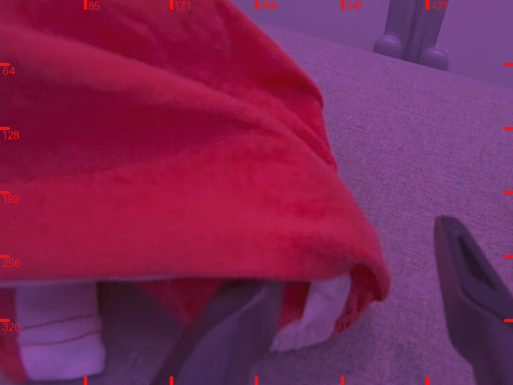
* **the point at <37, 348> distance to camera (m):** 0.129
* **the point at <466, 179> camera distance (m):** 0.186
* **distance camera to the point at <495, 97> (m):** 0.253
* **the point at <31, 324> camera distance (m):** 0.129
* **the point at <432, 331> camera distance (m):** 0.135
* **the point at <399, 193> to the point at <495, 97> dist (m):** 0.131
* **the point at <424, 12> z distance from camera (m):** 0.510
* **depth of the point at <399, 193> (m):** 0.180
